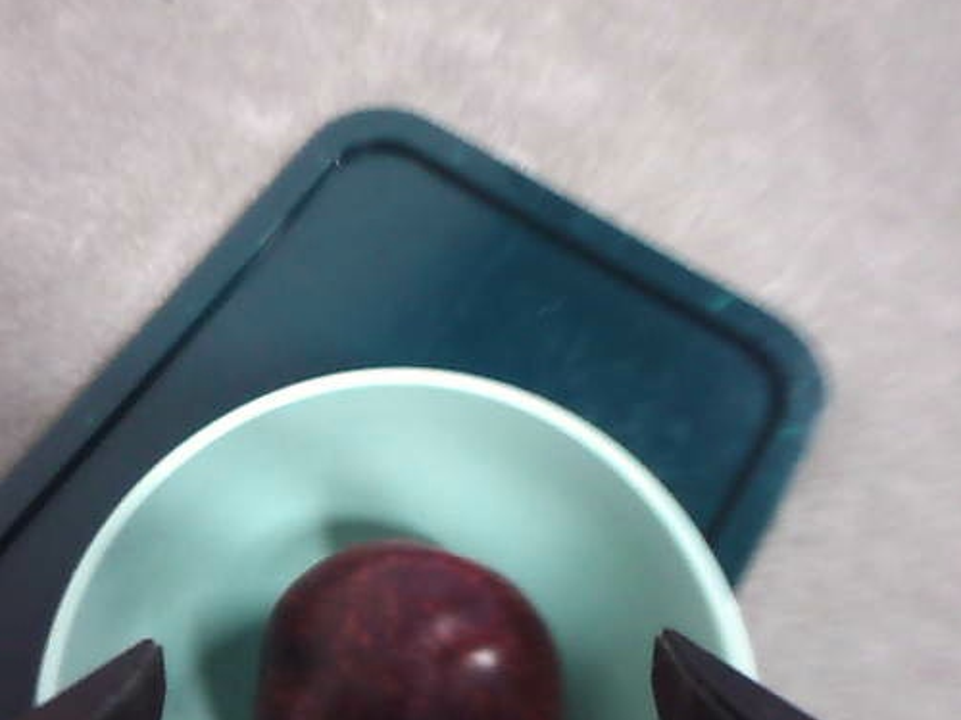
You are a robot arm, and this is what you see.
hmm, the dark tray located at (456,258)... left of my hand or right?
right
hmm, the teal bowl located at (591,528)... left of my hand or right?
right
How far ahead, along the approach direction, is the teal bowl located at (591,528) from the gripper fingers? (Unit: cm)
6.4 centimetres
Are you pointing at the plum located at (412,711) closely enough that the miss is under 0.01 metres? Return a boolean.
false
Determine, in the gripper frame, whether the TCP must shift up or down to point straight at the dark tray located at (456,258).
up
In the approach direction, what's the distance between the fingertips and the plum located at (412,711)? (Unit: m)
0.016 metres
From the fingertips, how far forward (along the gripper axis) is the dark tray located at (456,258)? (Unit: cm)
14.8 centimetres
